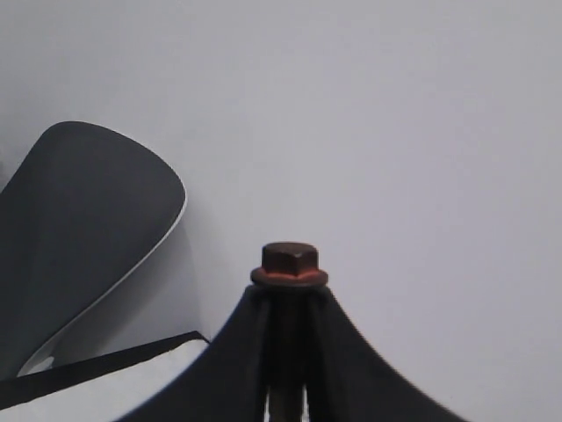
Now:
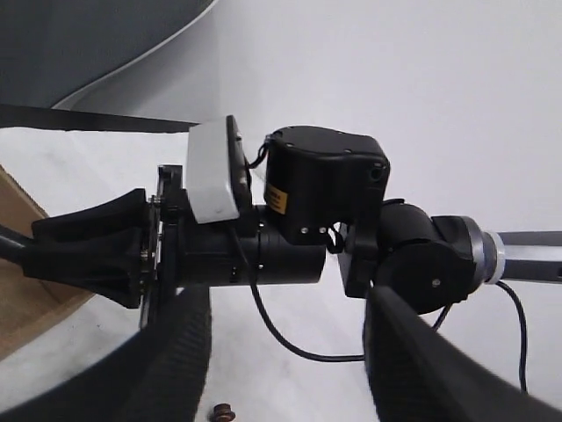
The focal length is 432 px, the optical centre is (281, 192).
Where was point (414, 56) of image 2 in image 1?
[369, 229]
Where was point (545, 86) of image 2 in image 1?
[500, 234]
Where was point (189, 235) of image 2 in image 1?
out of view
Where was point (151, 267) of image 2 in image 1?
out of view
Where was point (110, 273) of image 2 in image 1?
out of view
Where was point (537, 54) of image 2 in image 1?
[481, 206]
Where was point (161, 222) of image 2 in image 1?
out of view
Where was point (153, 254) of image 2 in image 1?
out of view
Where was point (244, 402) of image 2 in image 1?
out of view
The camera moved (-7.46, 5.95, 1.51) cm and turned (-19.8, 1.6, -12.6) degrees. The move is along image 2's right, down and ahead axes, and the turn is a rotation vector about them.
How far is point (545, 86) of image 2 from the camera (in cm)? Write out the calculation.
In image 1: (500, 234)
Lens distortion: small
With the camera's turn undone = (500, 234) rotated by (19.8, -1.6, 12.6) degrees = (489, 130)
Disparity in x = 489 - 545 = -56 px
Pixels from centre = 489 - 281 = 208 px
Depth = (focal length * move right - pixels from centre * move ahead) / disparity = (432 * (-7.46) - 208 * 1.51) / (-56) = (-3222.72 - 314.08) / (-56) = -3536.8 / (-56) = 63.2 cm
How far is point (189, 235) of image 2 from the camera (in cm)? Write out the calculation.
In image 1: out of view, so can't triangulate
Depth by eye ~ 26.8 cm
